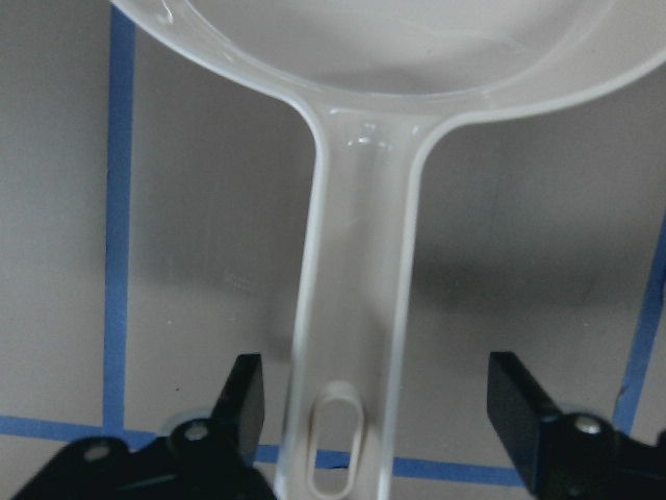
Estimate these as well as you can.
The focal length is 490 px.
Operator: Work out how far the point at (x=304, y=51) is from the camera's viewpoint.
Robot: 0.191 m
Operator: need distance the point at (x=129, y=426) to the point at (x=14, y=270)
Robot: 0.087 m
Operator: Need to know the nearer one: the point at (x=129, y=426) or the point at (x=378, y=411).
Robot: the point at (x=378, y=411)
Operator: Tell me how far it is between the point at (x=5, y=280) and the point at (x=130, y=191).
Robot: 0.070 m
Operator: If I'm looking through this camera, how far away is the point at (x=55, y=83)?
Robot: 0.197 m
